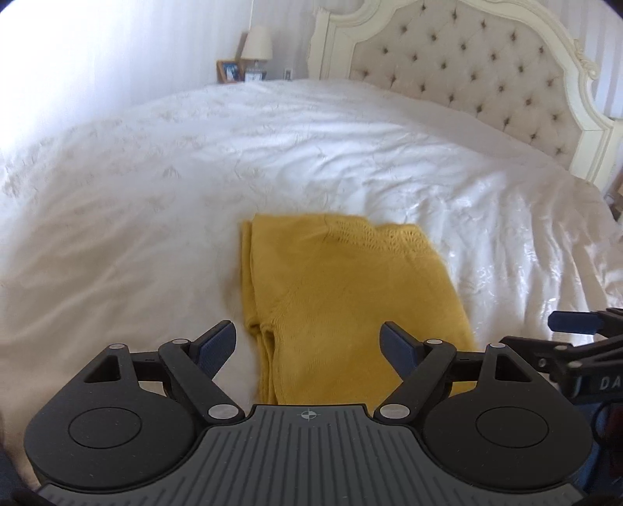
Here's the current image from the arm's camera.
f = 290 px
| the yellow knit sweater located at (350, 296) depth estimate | 257 mm. |
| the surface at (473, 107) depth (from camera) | 1066 mm. |
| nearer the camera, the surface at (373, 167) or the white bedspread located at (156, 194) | The white bedspread located at (156, 194). |
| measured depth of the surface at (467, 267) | 342 mm. |
